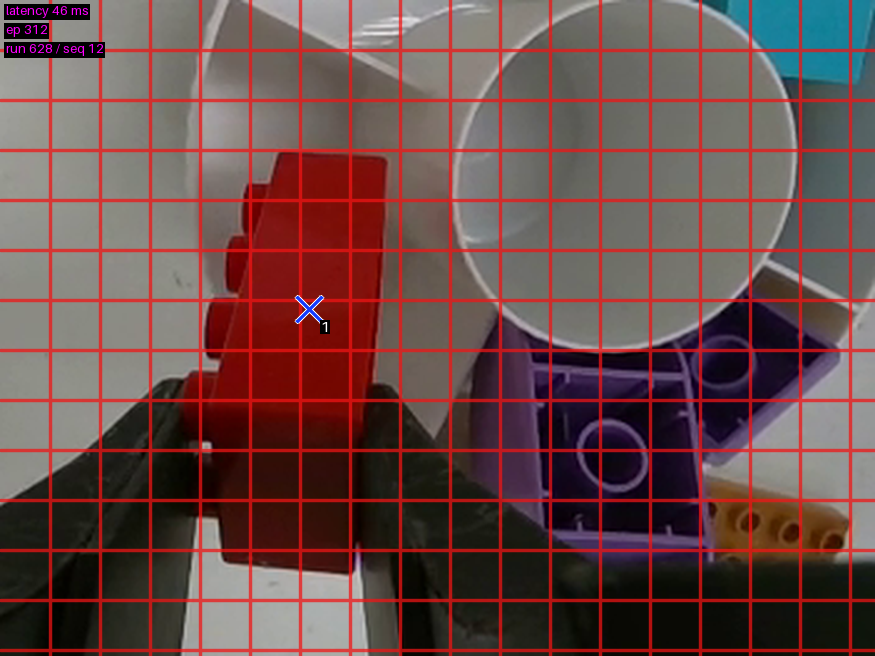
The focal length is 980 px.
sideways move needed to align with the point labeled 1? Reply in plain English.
0.6 centimetres to the right, approximately.

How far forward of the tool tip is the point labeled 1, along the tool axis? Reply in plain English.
The point labeled 1: 0.8 centimetres.

